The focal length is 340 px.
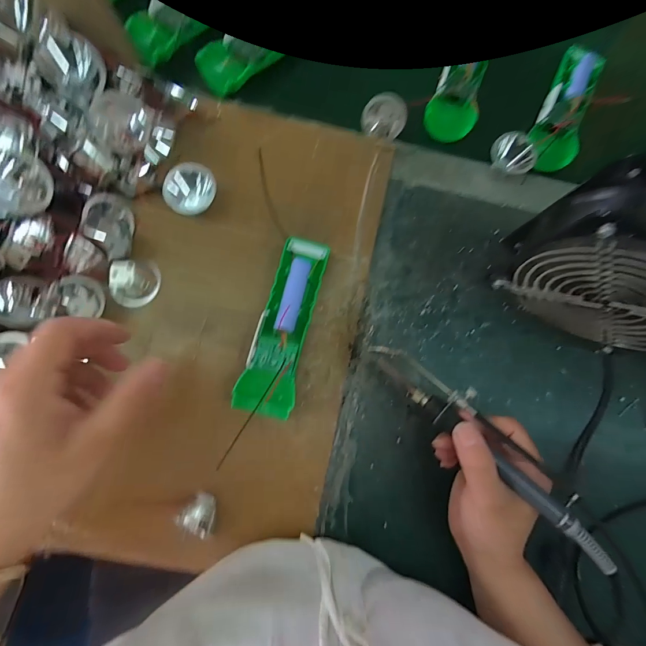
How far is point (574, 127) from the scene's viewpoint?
1.075 ft

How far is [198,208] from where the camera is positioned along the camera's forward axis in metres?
0.306

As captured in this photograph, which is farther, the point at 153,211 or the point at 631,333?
the point at 153,211

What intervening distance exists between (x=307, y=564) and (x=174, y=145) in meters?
0.383

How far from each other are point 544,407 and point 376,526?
0.637 feet

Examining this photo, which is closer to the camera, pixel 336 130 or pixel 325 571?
pixel 325 571

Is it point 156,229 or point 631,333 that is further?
point 156,229

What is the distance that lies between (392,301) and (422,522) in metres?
0.201

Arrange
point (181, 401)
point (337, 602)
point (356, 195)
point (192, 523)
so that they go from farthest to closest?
1. point (356, 195)
2. point (181, 401)
3. point (192, 523)
4. point (337, 602)

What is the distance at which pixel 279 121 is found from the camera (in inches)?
13.28

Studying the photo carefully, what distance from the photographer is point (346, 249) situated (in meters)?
0.331

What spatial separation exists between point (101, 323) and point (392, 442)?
25.3 centimetres

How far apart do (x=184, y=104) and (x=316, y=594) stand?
1.385 ft

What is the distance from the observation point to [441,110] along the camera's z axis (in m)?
0.336

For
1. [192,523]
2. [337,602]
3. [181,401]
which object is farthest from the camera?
[181,401]

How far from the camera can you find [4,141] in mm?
252

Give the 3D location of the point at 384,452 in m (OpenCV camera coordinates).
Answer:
(0.057, 0.120, 0.314)

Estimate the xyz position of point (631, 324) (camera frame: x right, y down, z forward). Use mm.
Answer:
(237, 1, 260)

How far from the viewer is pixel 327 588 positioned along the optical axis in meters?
0.215

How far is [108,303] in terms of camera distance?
1.020 ft

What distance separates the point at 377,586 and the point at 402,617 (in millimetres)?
29

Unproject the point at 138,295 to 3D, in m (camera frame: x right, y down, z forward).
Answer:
(-0.168, -0.025, 0.308)

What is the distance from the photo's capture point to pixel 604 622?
262 mm
